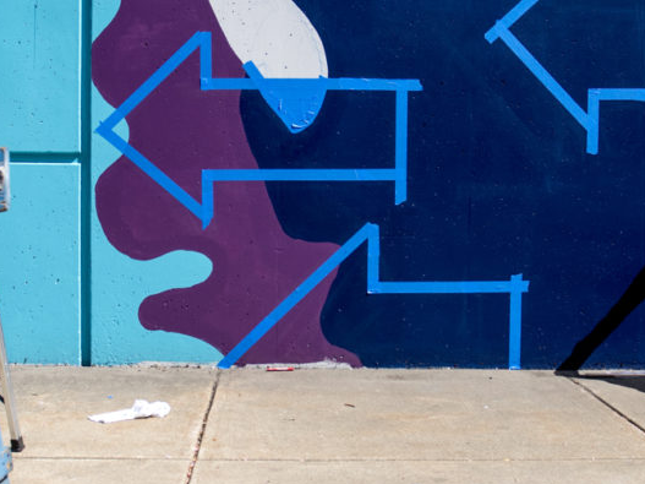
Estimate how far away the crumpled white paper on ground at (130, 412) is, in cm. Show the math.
Edges: (88, 417), (170, 407)
Real span ≈ 41.6 cm
Span in pixels = √((170 - 88)² + (417 - 407)²) = 83 px
Focal length ≈ 1080 px
Distance = focal length · real span / span in pixels = 1080 · 41.6 / 83 = 541.3 cm
